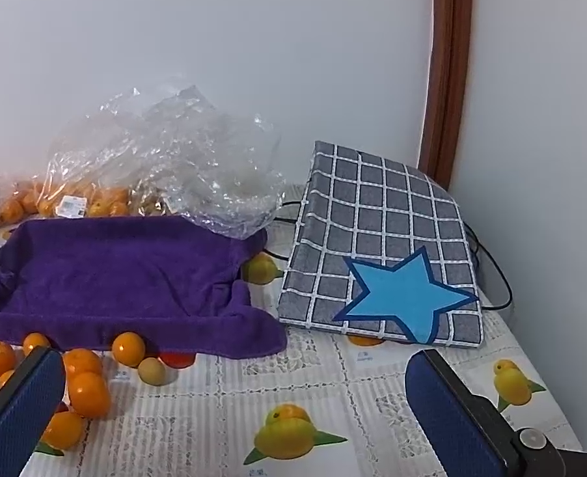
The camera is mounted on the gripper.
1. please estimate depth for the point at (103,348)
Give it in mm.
376 mm or so.
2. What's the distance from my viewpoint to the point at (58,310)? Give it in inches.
Its depth is about 16.2 in.
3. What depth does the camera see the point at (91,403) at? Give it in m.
It's 0.294 m away.
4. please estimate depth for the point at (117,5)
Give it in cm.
The camera is 52.8 cm from the point at (117,5).
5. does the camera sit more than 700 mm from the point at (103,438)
nope
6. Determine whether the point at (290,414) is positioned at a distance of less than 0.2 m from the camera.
nope
